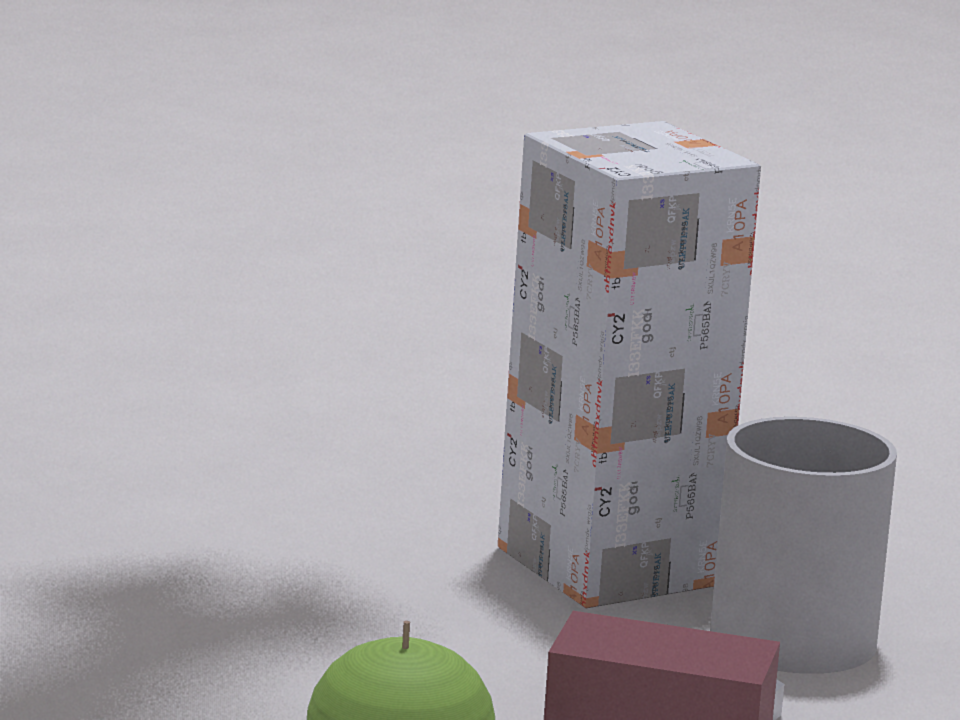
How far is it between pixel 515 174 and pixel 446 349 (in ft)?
1.16

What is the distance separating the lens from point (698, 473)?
56.72 inches

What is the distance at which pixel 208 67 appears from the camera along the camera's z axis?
90.77 inches

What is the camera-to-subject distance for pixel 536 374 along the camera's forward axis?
4.746ft

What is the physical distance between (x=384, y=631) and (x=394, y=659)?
0.605 ft

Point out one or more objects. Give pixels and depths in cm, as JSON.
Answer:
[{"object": "mug", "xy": [804, 540], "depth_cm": 136.3}]

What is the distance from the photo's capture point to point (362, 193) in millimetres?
2028

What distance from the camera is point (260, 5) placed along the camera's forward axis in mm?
2497

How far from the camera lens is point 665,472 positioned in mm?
1431

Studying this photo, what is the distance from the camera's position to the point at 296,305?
1811 millimetres

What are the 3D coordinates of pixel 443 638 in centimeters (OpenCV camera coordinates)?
(-1.5, 11.5, 139.4)

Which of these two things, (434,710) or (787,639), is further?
(787,639)

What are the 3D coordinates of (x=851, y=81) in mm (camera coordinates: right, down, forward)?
(263, -197, 2378)

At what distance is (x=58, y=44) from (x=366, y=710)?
1220 millimetres

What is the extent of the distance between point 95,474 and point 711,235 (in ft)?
1.07

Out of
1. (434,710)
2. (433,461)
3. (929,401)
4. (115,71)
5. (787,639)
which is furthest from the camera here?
(115,71)

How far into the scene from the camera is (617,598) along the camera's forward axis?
4.723 ft

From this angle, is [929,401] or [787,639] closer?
[787,639]
